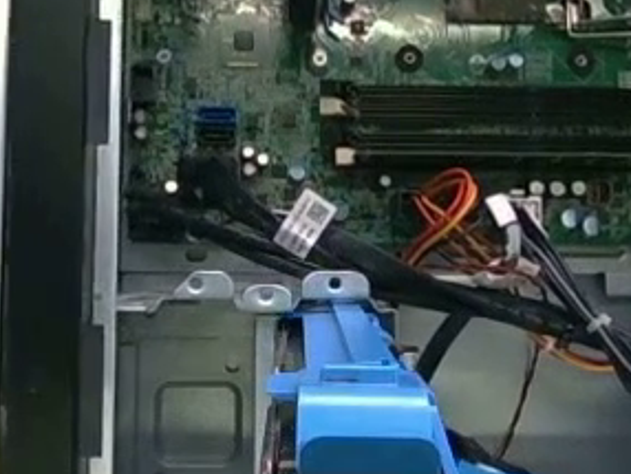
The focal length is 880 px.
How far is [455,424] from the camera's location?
38.8 centimetres

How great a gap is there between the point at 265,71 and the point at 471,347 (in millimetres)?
150

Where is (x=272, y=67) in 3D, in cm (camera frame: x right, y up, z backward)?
(-1.8, 7.3, -37.1)

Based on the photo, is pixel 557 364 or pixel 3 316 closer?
pixel 3 316

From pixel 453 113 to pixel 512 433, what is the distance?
0.141 m

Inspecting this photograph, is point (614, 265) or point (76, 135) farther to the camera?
point (614, 265)

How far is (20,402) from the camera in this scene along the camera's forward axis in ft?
0.679

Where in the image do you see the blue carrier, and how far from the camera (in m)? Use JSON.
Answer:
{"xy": [358, 444], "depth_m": 0.117}

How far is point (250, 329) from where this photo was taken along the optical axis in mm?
382

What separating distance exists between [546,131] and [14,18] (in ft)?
0.760

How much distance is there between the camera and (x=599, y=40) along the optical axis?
14.95 inches

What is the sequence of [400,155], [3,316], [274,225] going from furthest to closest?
[400,155] → [274,225] → [3,316]

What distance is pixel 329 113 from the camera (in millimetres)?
352

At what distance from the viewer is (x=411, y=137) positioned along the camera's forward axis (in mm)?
362

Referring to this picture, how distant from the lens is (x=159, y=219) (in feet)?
1.066

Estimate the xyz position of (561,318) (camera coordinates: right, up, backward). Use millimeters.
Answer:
(90, -30, -327)

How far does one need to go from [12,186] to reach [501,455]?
0.853ft

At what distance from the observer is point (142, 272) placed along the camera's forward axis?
37.6 centimetres
